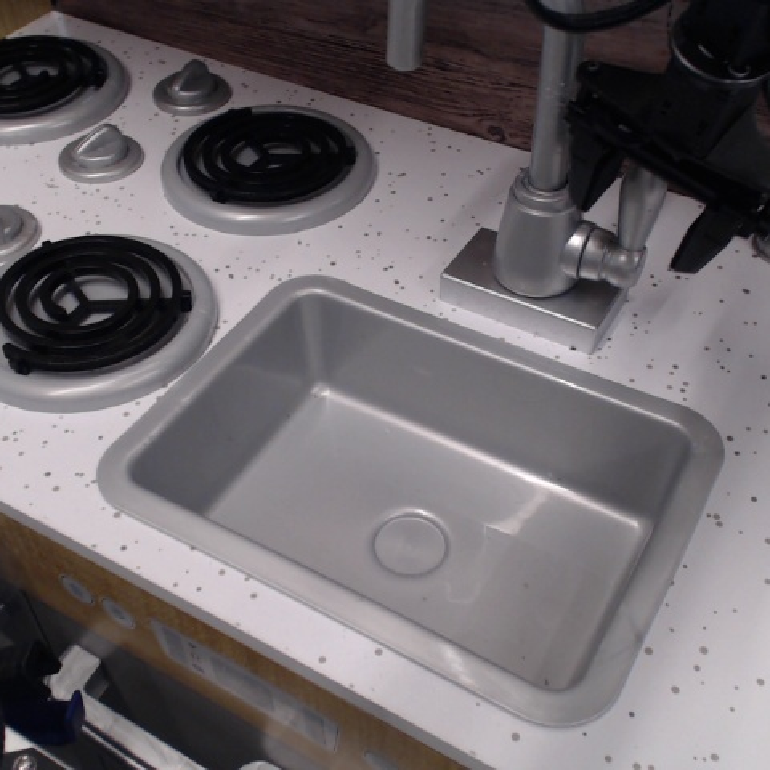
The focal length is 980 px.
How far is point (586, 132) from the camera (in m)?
0.414
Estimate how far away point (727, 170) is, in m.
0.386
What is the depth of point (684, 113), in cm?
37.8
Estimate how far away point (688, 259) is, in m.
0.429
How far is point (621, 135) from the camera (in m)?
0.416
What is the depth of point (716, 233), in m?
0.407
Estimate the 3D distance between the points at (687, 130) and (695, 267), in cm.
7.0
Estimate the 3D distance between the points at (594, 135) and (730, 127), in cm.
5.5
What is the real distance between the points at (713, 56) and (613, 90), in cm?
5.7
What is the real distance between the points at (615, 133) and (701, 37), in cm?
7.0
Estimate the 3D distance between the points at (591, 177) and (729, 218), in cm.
6.5
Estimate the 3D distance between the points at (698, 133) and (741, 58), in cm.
4.1
